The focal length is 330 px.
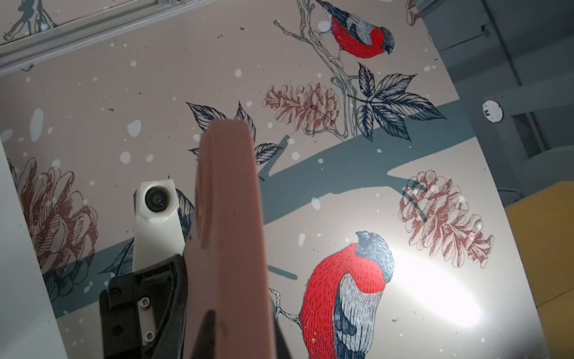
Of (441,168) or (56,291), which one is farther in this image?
(441,168)

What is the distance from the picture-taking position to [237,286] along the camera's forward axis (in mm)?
70

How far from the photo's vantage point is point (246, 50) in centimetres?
70.2

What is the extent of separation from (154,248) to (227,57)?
1.696 ft

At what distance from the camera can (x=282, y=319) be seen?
2.374ft

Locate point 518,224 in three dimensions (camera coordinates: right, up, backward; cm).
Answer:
(98.4, -16.7, -163.0)

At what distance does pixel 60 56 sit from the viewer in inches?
24.37

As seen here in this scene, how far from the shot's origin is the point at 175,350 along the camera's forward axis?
0.212 meters

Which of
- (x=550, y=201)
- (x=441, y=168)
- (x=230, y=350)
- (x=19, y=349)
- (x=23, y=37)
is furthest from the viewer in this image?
(x=550, y=201)

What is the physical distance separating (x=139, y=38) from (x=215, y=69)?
7.09 inches

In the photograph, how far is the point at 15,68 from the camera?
1.960 ft

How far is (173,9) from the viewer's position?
661mm

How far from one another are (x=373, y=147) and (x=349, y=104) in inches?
4.02

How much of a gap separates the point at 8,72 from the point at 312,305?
794 mm

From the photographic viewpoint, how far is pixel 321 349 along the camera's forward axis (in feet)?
2.450

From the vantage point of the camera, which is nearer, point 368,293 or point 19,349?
point 19,349

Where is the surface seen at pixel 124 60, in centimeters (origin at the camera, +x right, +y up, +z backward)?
(-35.5, 24.2, -64.7)
